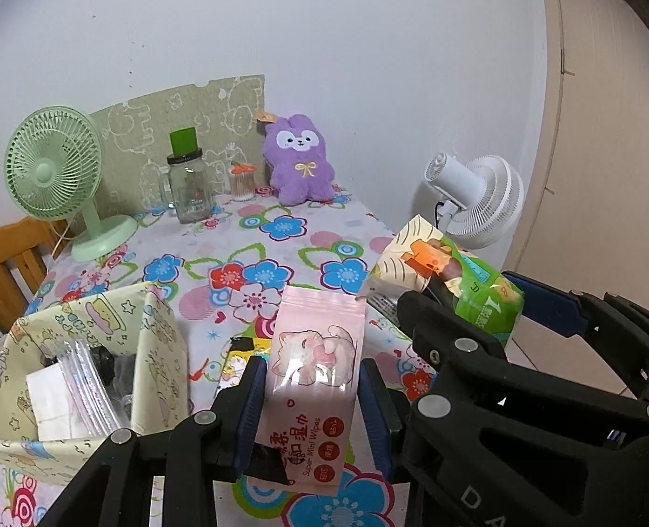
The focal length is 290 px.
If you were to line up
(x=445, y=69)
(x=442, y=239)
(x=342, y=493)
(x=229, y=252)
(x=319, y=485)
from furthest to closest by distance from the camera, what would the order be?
(x=445, y=69), (x=229, y=252), (x=342, y=493), (x=442, y=239), (x=319, y=485)

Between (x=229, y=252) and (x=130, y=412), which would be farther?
(x=229, y=252)

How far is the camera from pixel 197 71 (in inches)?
18.60

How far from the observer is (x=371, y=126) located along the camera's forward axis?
686 mm

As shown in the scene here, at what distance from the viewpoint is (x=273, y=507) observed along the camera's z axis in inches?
5.97

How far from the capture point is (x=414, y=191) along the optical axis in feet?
2.77

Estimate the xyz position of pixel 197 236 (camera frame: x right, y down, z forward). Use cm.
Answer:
(-22.6, -5.1, 47.5)

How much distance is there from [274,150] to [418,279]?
0.52 m

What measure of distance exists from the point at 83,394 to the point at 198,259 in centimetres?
28.5

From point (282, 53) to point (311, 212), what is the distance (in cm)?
38.6

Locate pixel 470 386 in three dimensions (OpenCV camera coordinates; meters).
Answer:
(0.039, 0.031, 0.063)

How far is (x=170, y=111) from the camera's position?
1.640 ft

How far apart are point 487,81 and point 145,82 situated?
3.193 ft

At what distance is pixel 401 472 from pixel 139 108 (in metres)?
0.71

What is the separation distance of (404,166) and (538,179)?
0.65 meters

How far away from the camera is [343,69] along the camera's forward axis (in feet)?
1.90

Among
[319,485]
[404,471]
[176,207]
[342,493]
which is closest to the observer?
[404,471]

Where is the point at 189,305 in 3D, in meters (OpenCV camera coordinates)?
(-0.171, 0.051, 0.331)

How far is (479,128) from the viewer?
0.79 meters

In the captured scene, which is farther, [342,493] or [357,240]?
[357,240]

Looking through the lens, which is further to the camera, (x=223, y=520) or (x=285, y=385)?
(x=223, y=520)

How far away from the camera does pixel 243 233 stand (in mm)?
479

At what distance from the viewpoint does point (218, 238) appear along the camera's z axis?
469 mm
